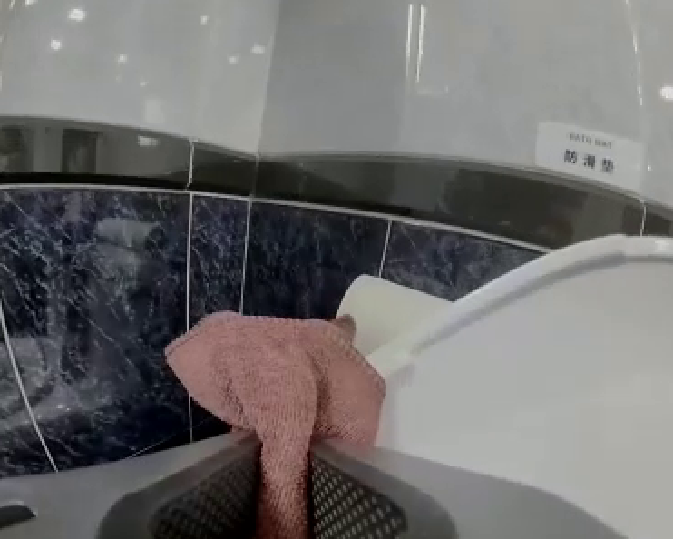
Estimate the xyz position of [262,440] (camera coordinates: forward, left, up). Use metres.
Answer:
(0.087, 0.026, -0.063)

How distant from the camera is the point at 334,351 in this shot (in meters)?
0.112

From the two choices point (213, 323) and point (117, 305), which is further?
point (117, 305)

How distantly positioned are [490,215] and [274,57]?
0.373m

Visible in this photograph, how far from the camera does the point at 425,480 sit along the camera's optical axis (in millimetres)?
63

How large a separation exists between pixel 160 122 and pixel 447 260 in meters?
0.351

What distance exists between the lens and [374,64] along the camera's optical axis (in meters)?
0.288

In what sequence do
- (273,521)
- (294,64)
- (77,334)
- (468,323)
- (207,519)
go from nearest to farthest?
1. (207,519)
2. (273,521)
3. (468,323)
4. (77,334)
5. (294,64)

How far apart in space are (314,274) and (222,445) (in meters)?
0.286

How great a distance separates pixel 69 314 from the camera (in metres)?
0.210

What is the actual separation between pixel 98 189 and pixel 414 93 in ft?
1.144

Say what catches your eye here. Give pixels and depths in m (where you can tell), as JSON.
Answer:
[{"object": "wall tiles", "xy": [68, 303], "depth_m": 0.207}, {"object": "toilet lid", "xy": [612, 401]}, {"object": "cloth", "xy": [274, 365], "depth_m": 0.099}]

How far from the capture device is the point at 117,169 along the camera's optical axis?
228mm

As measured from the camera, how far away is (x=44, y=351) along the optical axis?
7.34 inches

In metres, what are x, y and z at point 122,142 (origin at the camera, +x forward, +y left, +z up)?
(0.225, 0.220, 0.142)

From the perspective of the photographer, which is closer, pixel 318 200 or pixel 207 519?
pixel 207 519

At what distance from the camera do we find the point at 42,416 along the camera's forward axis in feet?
0.596

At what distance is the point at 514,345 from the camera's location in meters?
0.102
